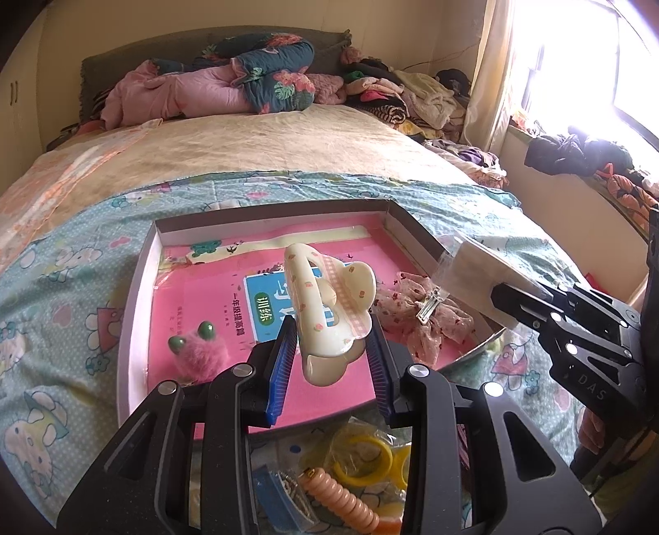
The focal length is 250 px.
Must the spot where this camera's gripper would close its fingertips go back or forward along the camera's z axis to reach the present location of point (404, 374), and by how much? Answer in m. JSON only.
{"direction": "back", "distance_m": 0.055}

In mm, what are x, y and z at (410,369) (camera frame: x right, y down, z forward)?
(27, 36, 76)

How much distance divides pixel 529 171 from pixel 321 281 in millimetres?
1862

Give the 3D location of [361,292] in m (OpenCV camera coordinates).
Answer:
(0.015, 0.014, 0.118)

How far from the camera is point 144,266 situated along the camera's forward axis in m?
0.191

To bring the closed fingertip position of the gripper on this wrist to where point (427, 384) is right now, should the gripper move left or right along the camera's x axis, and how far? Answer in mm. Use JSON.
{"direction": "right", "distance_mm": 31}

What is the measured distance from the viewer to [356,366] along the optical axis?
182 millimetres

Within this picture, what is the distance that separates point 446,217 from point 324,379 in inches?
14.73

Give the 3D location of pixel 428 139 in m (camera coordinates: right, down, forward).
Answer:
(0.662, -0.822, 1.462)

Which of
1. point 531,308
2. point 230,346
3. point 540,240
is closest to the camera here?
point 531,308

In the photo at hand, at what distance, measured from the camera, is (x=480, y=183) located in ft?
3.848

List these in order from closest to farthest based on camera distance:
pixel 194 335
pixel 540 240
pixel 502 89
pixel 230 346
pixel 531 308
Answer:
1. pixel 531 308
2. pixel 194 335
3. pixel 230 346
4. pixel 540 240
5. pixel 502 89

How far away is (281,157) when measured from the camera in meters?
0.500

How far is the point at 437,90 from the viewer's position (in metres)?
1.382

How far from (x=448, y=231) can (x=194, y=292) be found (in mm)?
353

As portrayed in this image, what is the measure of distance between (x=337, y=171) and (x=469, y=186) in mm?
320

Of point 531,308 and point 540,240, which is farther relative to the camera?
point 540,240

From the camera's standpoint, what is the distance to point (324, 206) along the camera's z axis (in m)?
0.305

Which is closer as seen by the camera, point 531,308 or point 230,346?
point 531,308

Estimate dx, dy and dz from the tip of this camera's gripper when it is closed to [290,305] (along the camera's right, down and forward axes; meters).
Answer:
(-0.033, 0.003, 0.085)

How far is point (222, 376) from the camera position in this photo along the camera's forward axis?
7.3 centimetres

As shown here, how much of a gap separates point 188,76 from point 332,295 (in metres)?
1.209

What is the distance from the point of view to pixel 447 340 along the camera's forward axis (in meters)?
0.201

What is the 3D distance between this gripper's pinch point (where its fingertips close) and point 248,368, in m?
0.059

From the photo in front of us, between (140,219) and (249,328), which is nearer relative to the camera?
(249,328)

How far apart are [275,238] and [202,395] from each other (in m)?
0.231

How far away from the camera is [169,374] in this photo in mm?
149
